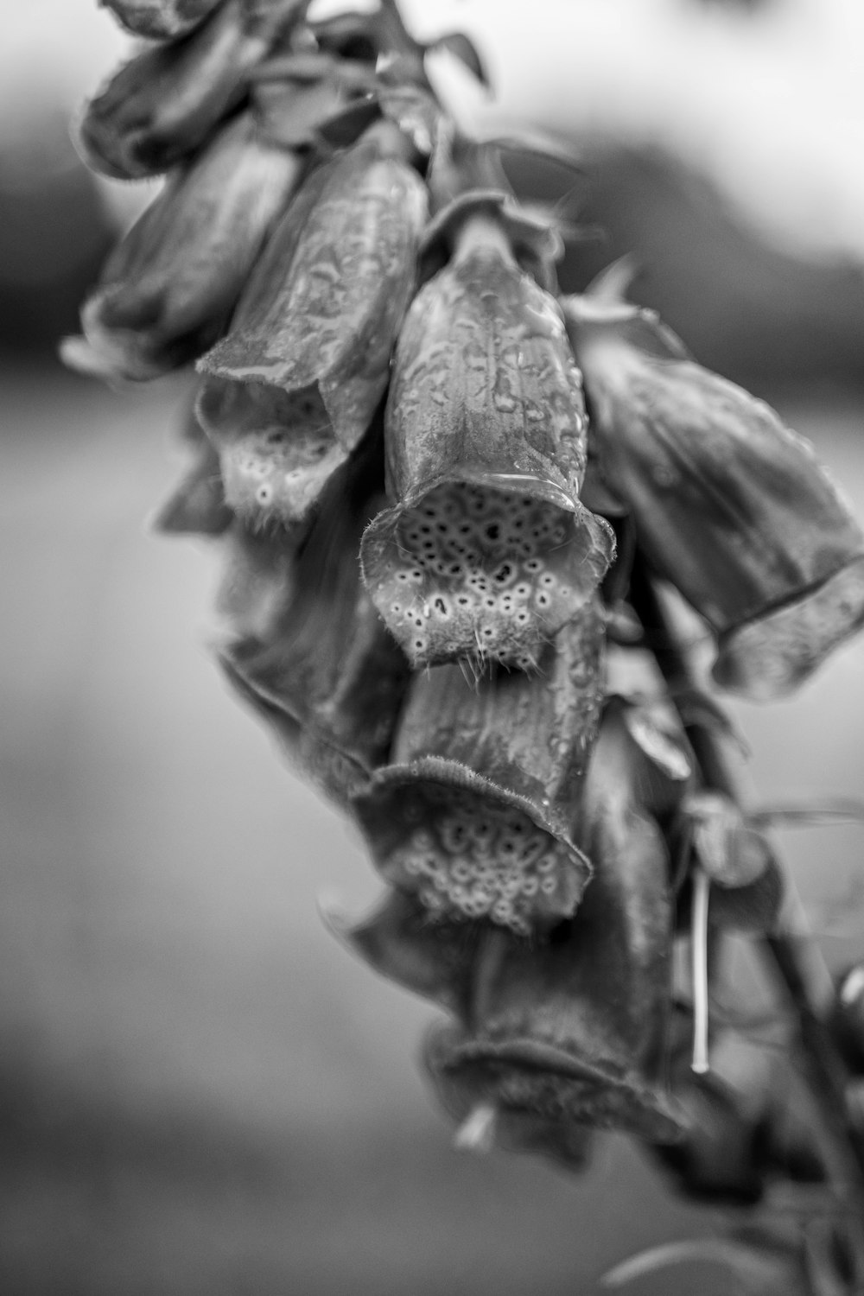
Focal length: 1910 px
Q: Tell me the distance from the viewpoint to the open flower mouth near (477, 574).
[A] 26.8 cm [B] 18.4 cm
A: B
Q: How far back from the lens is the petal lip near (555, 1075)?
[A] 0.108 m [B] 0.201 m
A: B
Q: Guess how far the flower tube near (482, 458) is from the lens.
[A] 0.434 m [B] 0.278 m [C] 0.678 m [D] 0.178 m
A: D
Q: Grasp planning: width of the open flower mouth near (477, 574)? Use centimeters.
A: 2.1 cm
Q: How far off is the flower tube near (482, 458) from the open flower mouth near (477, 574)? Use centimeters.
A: 1.2 cm
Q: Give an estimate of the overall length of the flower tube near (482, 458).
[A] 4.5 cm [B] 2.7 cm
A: A
